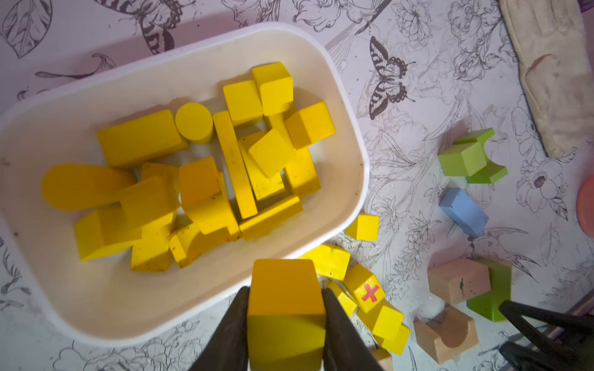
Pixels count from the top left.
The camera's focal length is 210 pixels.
Which way, rightward or leftward in the camera's view, must the red cross be slid to knock into the yellow cube seen at (x=273, y=79)?
=> leftward
If this photo were rotated 90 degrees counterclockwise, would the yellow block seen at (x=147, y=138) be above or below the yellow cube seen at (x=273, y=79)?
=> below
If this photo were flipped vertically, top to bottom, would the yellow block seen at (x=147, y=138) be on the left or right side of the red cross?
=> left
